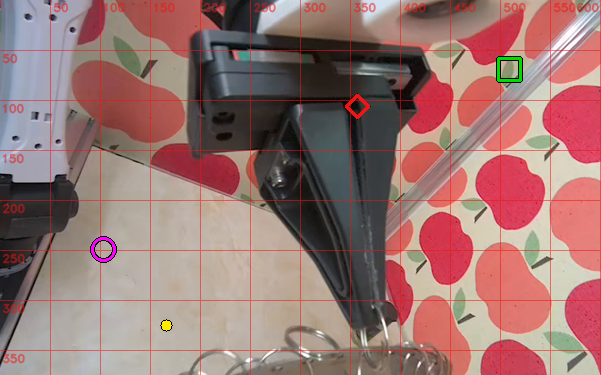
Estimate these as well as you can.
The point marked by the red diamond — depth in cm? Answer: Around 13.9 cm.
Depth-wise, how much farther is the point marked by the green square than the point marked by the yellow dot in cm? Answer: Around 22.7 cm.
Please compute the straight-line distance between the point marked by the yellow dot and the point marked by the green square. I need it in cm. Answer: Around 84.3 cm.
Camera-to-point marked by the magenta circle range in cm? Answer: Around 59.6 cm.
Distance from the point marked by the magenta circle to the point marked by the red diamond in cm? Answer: Around 56.4 cm.
